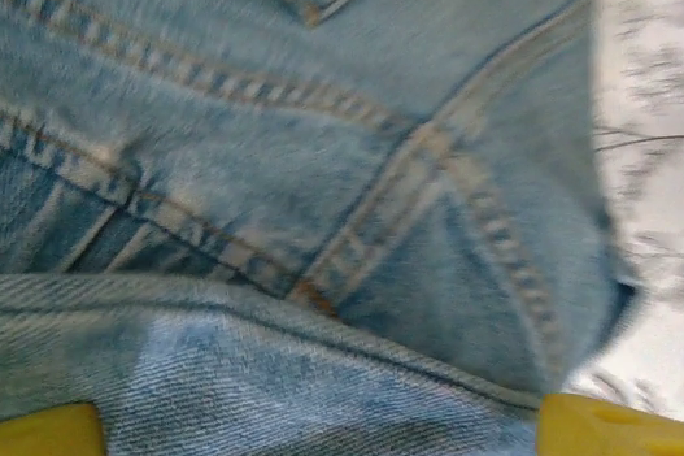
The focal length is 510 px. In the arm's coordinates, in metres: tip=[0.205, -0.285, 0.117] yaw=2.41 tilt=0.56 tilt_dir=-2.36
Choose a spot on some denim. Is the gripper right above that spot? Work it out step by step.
Denim: at (406, 215)
Where the gripper would land: (313, 413)
Error right in the image: about 0.028 m
Error up in the image: about 0.045 m
Image right, in the arm's axes = (cos(yaw), sin(yaw)) = (cos(2.41), sin(2.41)) = (-0.744, 0.668)
Image up, in the arm's axes = (-sin(yaw), cos(yaw)) = (-0.668, -0.744)
Move = error right * image right + error up * image up = 0.028 * (-0.744, 0.668) + 0.045 * (-0.668, -0.744) = (-0.051, -0.015) m
New position = tip + move = (0.205, -0.285) + (-0.051, -0.015) = (0.154, -0.300) m
Length of the move = sqrt((-0.051)^2 + (-0.015)^2) = 0.053 m
Lined up (within 0.02 m)? 0.053 >= 0.02, so no
